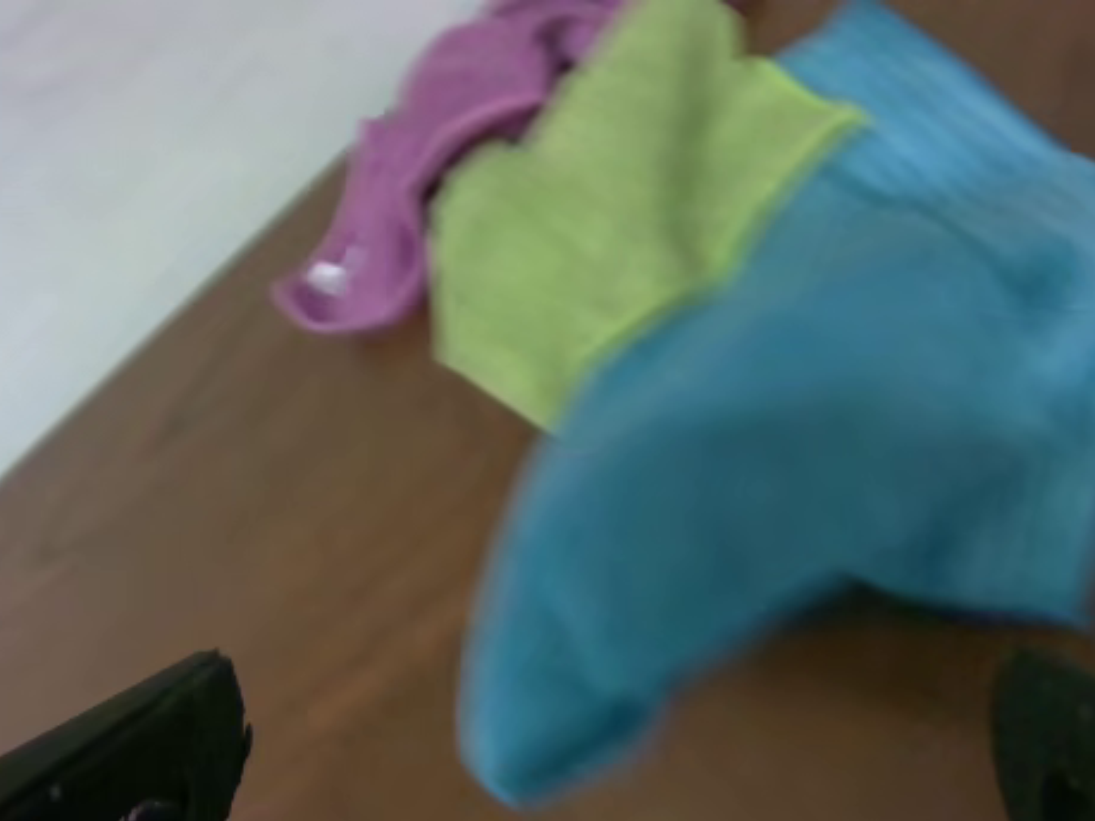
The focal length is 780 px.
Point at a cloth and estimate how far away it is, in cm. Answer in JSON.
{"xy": [855, 430], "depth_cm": 19.7}
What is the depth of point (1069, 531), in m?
0.20
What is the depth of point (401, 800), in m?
0.26
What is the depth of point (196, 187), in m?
0.49
